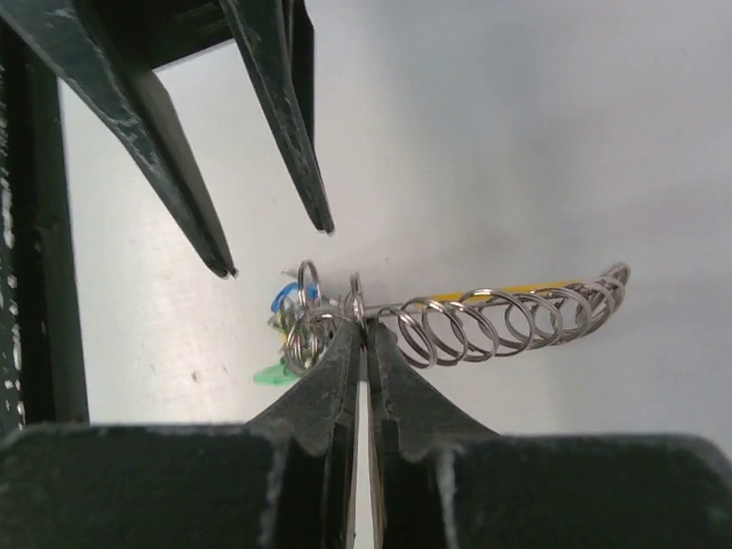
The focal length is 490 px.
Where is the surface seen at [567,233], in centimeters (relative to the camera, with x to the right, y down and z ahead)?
(12.2, -2.5, 29.6)

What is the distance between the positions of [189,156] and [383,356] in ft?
0.28

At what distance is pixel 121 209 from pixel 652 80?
0.35m

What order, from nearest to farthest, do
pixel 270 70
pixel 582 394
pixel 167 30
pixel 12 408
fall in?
pixel 270 70 → pixel 167 30 → pixel 582 394 → pixel 12 408

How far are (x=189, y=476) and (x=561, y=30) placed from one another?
0.36 metres

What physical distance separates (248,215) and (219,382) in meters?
0.10

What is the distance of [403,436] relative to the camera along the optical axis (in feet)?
0.23

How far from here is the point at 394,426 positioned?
0.244 feet

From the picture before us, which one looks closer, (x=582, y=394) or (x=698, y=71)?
(x=582, y=394)

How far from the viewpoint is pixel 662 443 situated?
33 millimetres

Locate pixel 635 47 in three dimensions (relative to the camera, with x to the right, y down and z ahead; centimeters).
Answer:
(17.3, -14.5, 31.1)

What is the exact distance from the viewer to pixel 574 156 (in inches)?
11.92

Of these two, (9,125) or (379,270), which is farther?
(9,125)

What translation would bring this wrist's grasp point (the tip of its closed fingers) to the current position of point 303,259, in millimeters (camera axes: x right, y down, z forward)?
(-38, -27, 157)

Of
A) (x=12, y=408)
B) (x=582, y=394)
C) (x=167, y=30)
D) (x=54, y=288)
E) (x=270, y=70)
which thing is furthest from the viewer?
(x=54, y=288)

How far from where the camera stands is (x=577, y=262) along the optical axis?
29.3 cm

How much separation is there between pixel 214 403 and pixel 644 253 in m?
0.27

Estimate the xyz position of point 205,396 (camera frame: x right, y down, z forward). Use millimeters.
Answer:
(-97, 74, 297)

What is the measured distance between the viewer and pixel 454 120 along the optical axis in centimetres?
31.2

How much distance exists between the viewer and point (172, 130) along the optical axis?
0.455ft

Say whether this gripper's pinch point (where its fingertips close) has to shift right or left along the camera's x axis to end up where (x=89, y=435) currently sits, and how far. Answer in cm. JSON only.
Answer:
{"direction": "left", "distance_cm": 1.8}

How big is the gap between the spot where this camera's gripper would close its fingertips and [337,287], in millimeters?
153

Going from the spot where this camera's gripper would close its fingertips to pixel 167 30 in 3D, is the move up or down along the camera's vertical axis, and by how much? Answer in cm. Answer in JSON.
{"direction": "up", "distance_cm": 9.2}

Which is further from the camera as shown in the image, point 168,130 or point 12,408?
point 12,408

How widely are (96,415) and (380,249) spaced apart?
0.20 m

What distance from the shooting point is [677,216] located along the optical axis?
0.958ft

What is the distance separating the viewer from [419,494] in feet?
0.13
